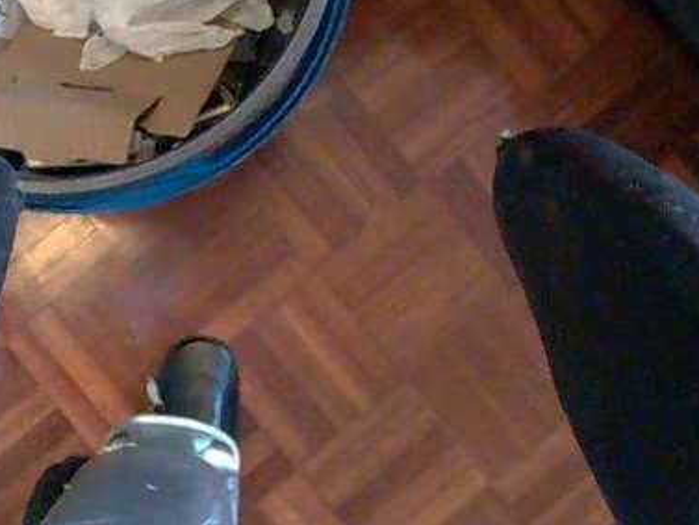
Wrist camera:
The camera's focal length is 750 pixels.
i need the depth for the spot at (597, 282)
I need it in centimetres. Roughly 8.2cm.
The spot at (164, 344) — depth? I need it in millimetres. The camera is 629mm from the spot at (164, 344).
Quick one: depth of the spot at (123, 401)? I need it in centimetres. That's 62.5cm.
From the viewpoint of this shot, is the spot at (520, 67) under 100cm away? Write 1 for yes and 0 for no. 1
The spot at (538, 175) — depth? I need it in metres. About 0.094m.
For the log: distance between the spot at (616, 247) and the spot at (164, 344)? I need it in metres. They're about 0.586m apart.
